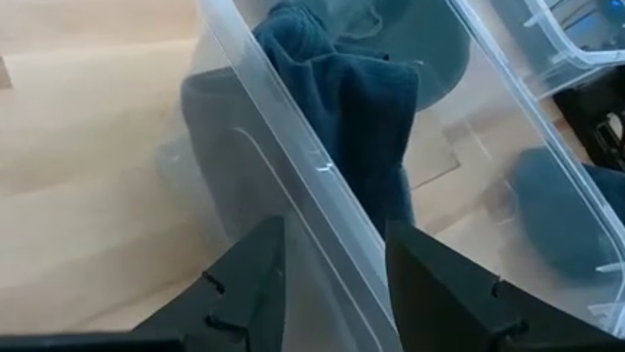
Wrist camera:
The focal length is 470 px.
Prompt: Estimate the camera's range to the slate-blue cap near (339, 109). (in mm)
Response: About 186 mm

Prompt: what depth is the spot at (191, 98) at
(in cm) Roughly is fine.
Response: About 24 cm

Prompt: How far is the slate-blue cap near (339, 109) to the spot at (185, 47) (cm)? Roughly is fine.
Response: About 21 cm

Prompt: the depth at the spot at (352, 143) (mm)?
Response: About 190 mm

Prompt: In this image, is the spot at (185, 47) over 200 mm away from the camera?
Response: Yes

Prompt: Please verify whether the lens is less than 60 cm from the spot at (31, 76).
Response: Yes

